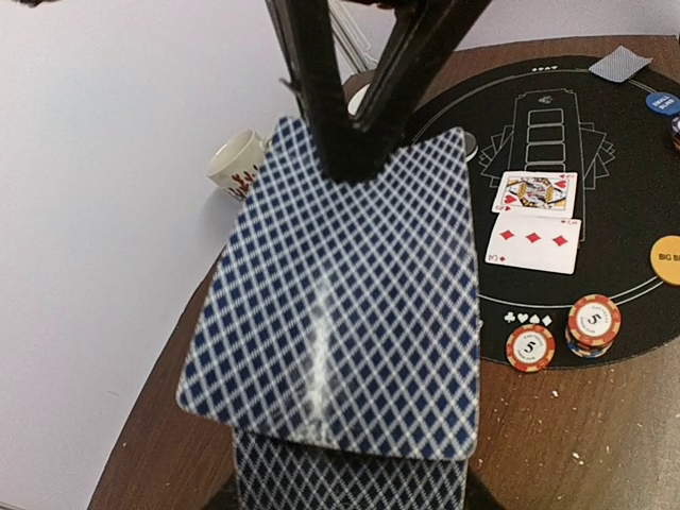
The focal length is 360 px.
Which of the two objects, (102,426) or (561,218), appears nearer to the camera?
(561,218)

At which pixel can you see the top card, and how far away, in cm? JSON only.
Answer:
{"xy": [340, 299], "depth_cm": 7.2}

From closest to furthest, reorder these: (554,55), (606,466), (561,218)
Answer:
1. (606,466)
2. (561,218)
3. (554,55)

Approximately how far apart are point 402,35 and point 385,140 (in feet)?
0.12

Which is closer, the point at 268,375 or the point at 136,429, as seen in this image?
the point at 268,375

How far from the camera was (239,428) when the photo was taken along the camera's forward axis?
61 mm

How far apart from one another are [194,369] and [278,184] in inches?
1.81

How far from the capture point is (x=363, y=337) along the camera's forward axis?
2.70 inches

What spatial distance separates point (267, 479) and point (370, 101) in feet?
0.33

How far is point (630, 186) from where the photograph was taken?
269 millimetres

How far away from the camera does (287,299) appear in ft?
0.23

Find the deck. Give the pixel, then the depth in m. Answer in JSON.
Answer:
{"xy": [319, 478], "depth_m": 0.062}

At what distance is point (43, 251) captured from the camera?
1.263ft

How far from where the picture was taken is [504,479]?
20.8 cm

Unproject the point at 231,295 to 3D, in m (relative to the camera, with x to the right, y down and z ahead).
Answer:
(-0.024, 0.006, 0.069)

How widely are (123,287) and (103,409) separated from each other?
212 mm

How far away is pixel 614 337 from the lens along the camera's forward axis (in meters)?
0.20

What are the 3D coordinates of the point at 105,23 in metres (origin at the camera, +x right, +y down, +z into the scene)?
(-0.389, -0.384, 0.386)

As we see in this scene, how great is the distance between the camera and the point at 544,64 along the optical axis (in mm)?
440
